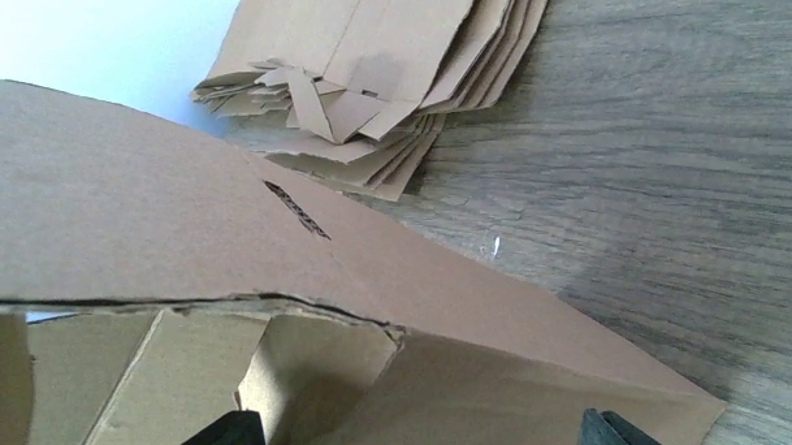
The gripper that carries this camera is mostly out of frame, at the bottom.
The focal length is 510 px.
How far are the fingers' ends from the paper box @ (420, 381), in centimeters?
The gap is 1.9 cm.
